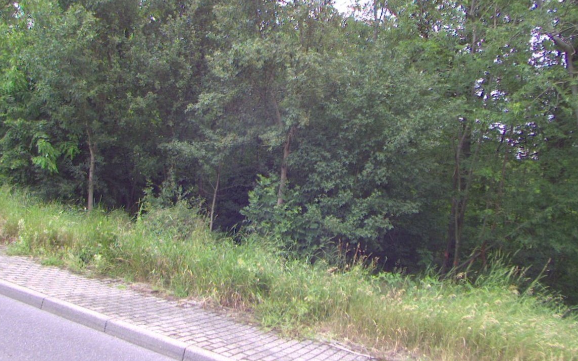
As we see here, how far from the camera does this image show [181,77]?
13.4m

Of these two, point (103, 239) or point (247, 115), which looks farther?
point (247, 115)

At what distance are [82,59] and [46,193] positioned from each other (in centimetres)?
397

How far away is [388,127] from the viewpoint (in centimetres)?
1027

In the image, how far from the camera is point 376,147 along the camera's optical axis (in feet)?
34.4

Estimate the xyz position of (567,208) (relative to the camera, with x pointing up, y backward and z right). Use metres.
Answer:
(-0.58, -10.63, 5.68)

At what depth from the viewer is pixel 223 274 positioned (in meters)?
6.12

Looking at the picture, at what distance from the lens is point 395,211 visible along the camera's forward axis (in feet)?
34.5

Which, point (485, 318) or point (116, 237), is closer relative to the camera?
point (485, 318)

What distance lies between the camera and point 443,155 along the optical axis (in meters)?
17.3

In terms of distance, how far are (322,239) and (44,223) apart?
5.19m

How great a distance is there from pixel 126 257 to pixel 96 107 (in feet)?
34.5

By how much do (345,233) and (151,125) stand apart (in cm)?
749

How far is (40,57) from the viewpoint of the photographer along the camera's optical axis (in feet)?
45.8

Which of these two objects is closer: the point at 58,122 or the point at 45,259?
the point at 45,259

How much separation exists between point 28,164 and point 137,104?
4.02m

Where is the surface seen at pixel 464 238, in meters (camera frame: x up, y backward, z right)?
(-1.70, -15.23, 5.21)

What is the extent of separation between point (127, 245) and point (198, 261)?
131cm

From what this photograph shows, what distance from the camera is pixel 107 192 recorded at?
47.7ft

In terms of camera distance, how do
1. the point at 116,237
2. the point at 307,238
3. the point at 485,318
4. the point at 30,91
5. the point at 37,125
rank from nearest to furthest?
the point at 485,318, the point at 116,237, the point at 307,238, the point at 37,125, the point at 30,91

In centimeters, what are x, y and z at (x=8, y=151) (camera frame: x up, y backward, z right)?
(90, -1551, -906)

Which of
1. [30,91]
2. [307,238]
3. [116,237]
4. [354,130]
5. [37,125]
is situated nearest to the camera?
[116,237]

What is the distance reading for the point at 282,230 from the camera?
33.7 feet
